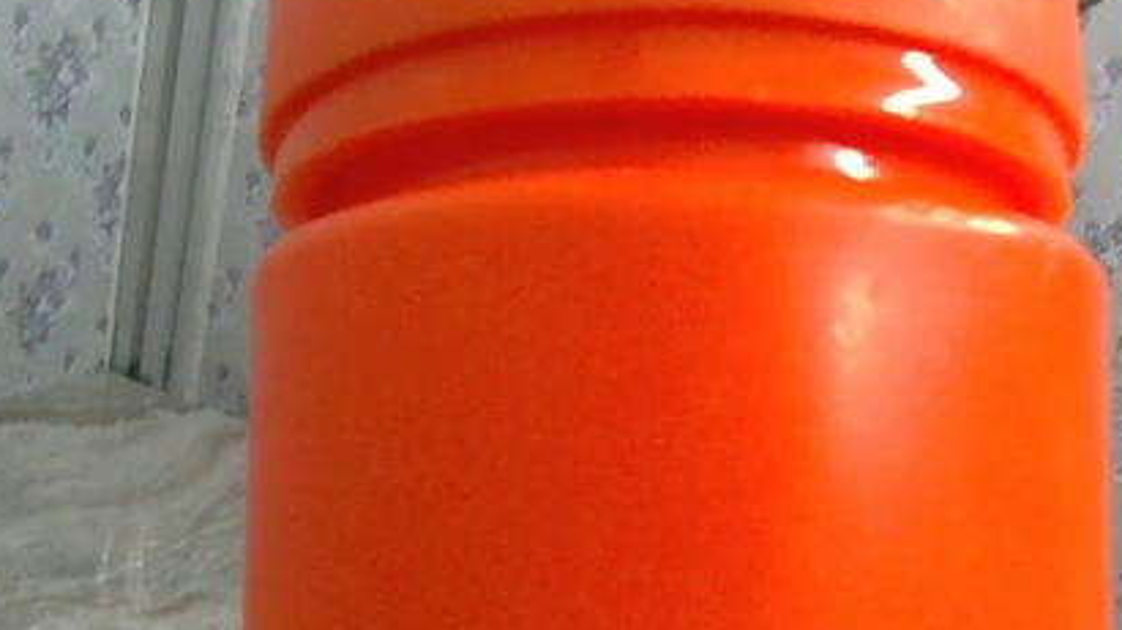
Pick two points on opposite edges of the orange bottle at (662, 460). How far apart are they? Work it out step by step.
Actual span ≈ 4.9 cm
Endpoints: (252, 460), (1104, 460)
Span in pixels = 1104 - 252 = 852 px
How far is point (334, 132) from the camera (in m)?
0.060
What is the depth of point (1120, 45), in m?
0.547
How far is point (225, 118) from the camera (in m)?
0.646
